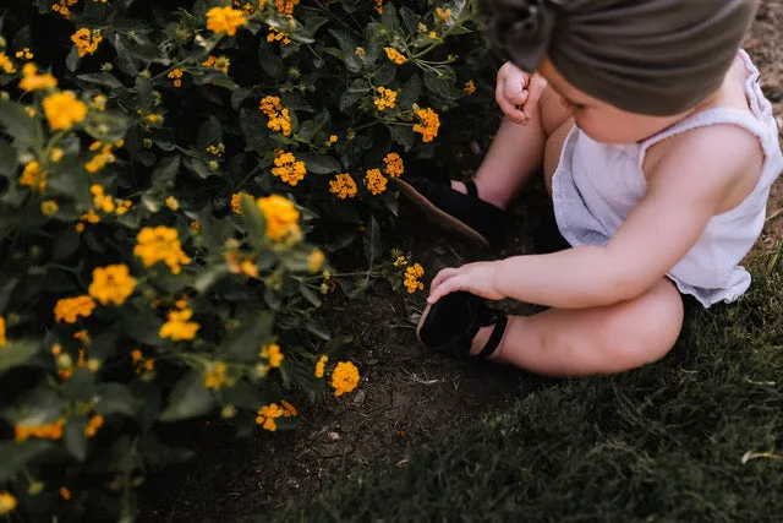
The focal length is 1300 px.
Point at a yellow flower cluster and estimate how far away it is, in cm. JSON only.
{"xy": [160, 248], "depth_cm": 86.7}
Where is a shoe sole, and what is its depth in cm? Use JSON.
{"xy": [441, 214], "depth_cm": 116.9}
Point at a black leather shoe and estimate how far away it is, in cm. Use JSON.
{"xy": [456, 208], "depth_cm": 118.4}
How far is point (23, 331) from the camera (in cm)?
92.8
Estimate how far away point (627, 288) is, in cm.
100.4
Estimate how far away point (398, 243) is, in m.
1.228
